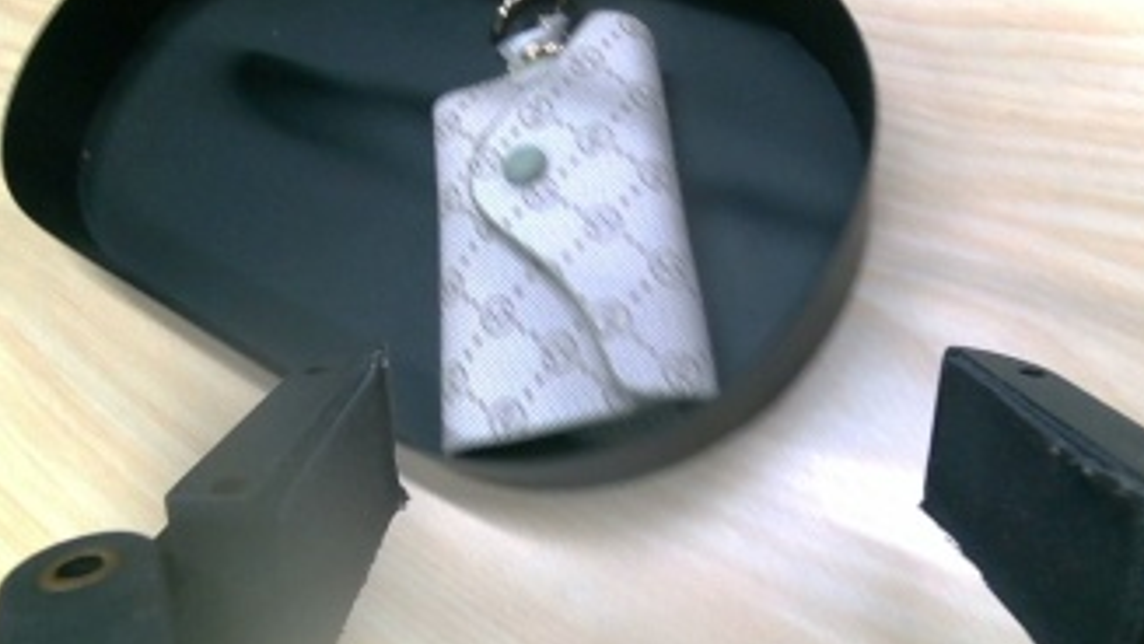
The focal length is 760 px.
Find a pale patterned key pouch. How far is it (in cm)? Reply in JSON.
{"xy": [572, 222], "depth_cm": 16.9}
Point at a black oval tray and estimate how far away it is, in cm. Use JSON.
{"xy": [40, 134], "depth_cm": 26.7}
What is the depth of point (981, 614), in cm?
14.4
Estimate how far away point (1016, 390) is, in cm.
8.3
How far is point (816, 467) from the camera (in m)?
0.163
